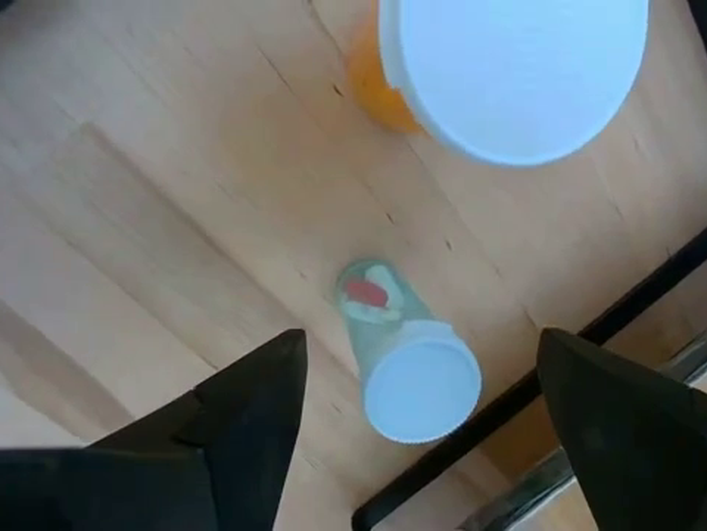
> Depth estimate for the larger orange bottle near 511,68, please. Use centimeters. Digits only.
7.6
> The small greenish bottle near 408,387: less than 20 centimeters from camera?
yes
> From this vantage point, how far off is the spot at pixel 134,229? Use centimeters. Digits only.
14.0
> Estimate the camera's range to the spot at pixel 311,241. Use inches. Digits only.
5.9
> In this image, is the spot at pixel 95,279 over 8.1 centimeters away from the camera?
yes
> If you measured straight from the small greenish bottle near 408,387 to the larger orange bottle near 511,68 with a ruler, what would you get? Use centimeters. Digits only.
6.4
